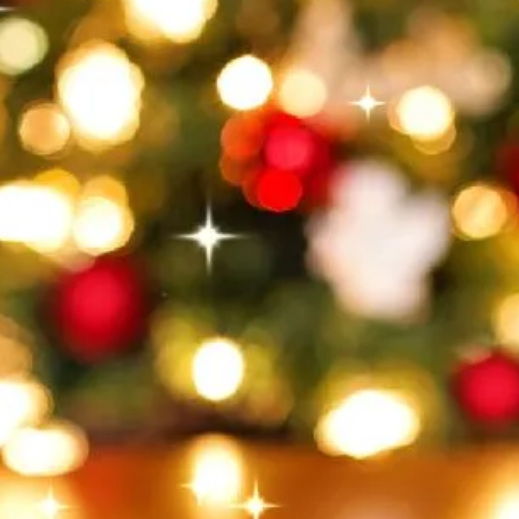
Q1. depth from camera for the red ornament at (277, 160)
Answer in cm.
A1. 181.0

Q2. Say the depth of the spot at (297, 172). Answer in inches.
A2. 71.2

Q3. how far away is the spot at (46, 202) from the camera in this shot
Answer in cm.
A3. 182.7

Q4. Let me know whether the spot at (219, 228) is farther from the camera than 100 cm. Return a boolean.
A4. true

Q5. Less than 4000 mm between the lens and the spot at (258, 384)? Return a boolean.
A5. true

